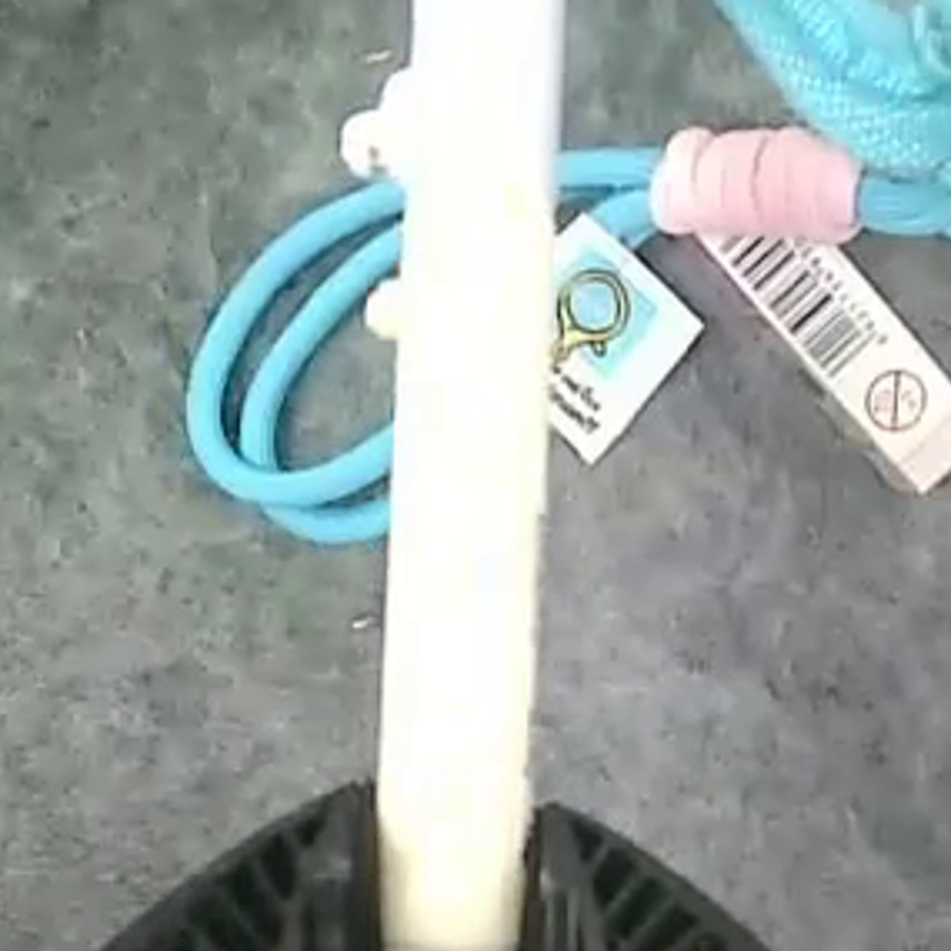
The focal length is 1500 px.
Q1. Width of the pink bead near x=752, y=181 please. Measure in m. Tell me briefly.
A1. Something like 0.015m.

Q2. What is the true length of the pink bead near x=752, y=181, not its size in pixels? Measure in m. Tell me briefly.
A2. 0.033m.

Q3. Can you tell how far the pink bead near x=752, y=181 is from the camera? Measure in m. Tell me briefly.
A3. Maybe 0.226m.

